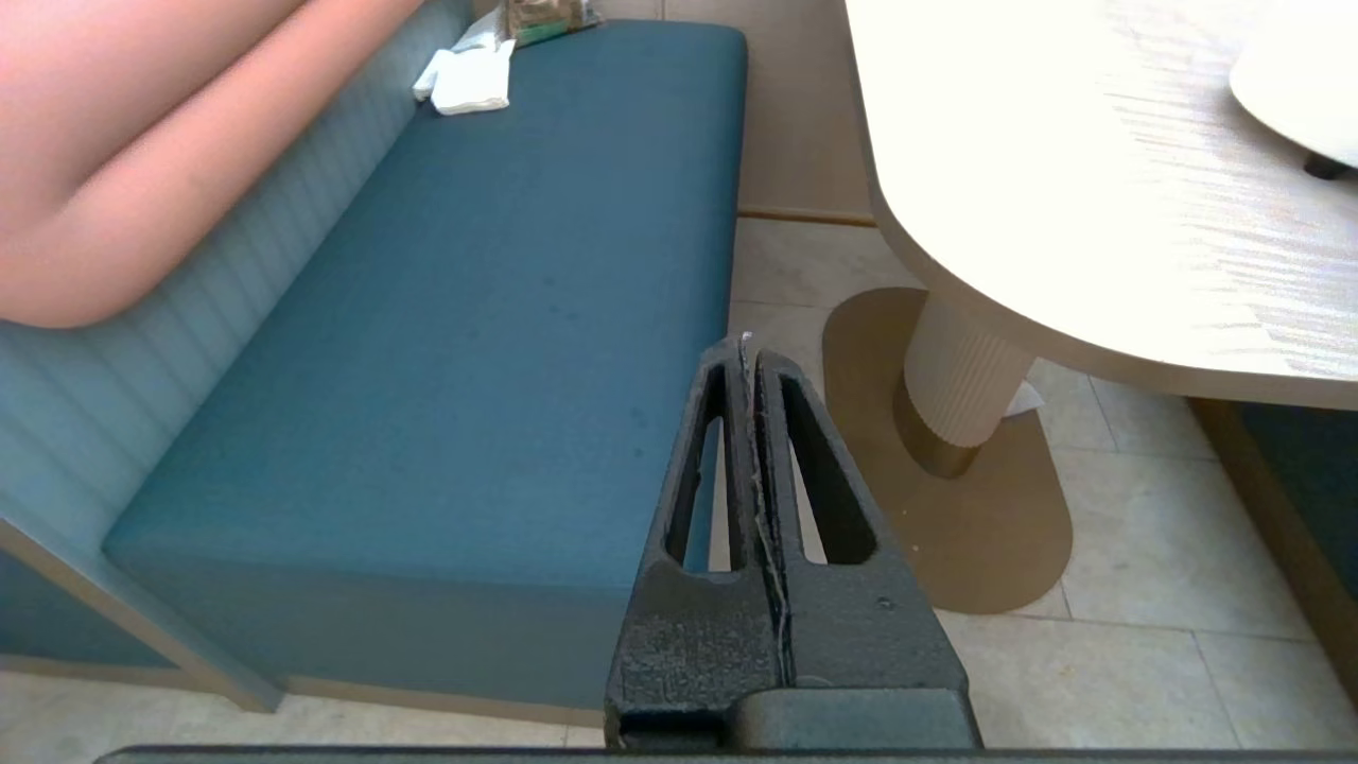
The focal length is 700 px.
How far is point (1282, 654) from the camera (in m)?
1.06
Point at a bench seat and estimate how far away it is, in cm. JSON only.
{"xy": [509, 319], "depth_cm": 79.0}
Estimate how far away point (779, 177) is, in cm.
171.4
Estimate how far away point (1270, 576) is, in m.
1.14
